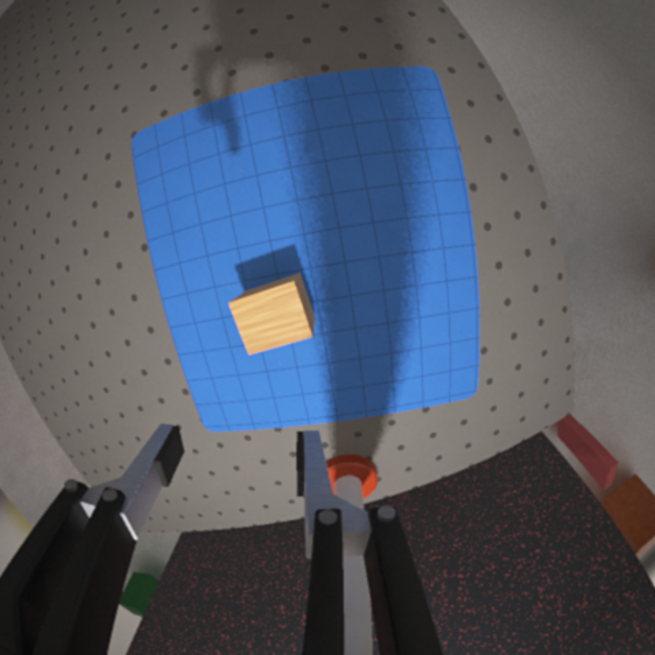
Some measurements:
> Suppose you drive the end effector forward by 10 cm. Would you still come up short of the block?
a: Yes b: No
a
> Going 40 cm along the direction the fingers point: short of point 280,62 still?
a: No b: Yes
a
> Point 280,62: does the gripper go up or down in its camera picture to point straight at it?
a: up b: down
a
> Am I to the right of point 358,591, meaning I should slide left?
a: Yes b: No
b
> How far is point 280,62 laterally from where the fingertips are?
Right 0.5 cm.
> How far is it from the fingertips to point 329,359?
a: 16.9 cm b: 26.8 cm
b
